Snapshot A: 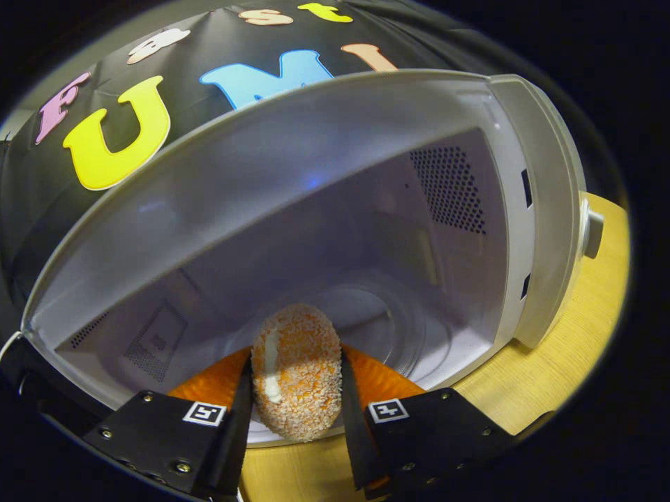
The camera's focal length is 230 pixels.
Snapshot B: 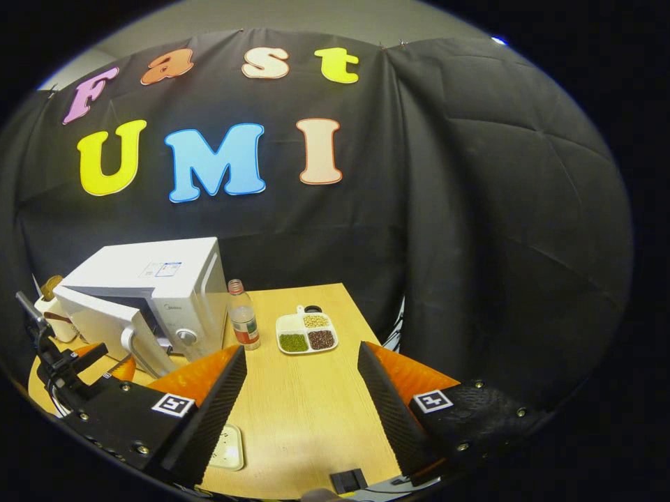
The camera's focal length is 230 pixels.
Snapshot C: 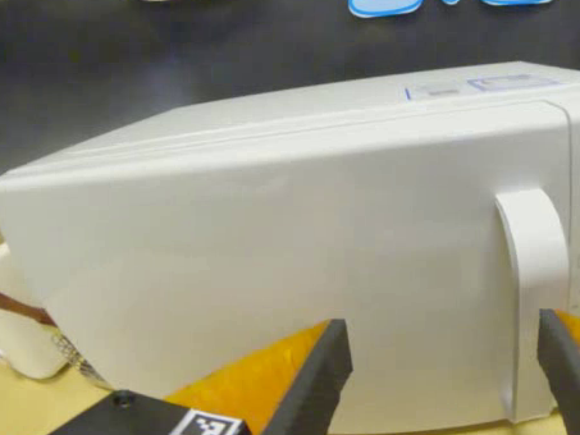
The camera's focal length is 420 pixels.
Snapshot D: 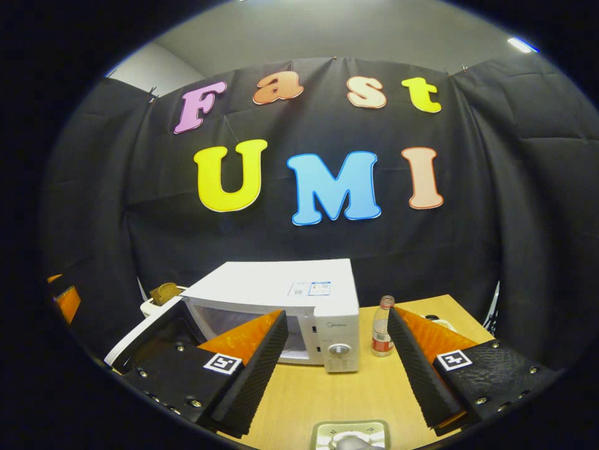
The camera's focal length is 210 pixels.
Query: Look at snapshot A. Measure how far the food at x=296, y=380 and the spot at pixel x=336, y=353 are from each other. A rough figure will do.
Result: Roughly 0.03 metres.
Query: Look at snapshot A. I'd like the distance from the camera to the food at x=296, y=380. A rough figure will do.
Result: Close to 0.09 metres.
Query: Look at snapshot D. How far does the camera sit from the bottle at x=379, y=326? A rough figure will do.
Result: Close to 0.37 metres.
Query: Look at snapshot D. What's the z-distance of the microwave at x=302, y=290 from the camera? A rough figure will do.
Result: About 0.39 metres from the camera.
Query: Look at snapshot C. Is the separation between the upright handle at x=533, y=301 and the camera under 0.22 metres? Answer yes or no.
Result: yes
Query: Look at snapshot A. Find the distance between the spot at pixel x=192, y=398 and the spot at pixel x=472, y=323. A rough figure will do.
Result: Just about 0.19 metres.
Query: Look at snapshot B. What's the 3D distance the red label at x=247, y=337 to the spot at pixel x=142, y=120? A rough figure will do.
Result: Around 0.91 metres, point to point.
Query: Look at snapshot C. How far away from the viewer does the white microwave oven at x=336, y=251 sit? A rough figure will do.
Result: Approximately 0.18 metres.
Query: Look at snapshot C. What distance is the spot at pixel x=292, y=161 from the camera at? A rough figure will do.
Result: It's roughly 0.16 metres from the lens.
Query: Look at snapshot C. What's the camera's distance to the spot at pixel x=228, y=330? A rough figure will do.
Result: I'd say 0.22 metres.
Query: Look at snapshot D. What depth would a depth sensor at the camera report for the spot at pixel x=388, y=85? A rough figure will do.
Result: Maybe 0.66 metres.
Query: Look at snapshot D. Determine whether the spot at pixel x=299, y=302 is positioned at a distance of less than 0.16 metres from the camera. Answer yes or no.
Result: no
